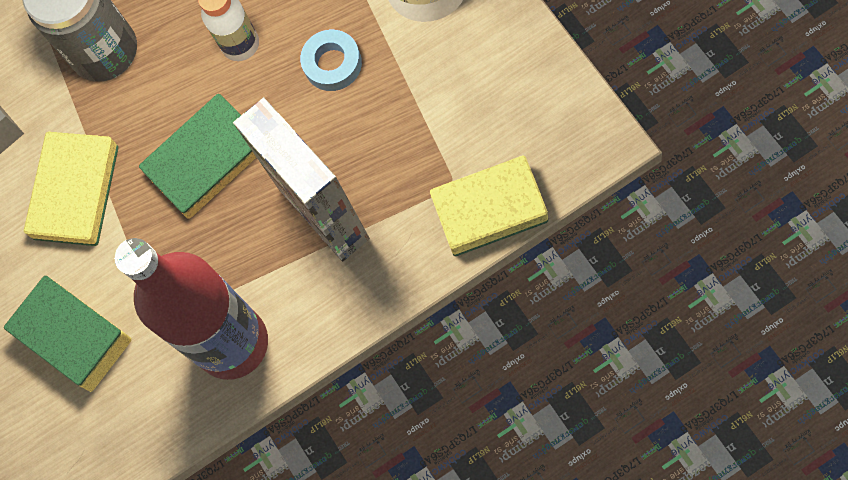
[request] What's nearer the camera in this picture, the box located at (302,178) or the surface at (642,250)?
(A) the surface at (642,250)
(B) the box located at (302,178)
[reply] (B) the box located at (302,178)
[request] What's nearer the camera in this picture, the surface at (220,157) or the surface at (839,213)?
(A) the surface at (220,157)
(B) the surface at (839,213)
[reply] (A) the surface at (220,157)
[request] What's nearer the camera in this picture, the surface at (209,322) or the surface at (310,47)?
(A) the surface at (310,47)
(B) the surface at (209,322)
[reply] (B) the surface at (209,322)
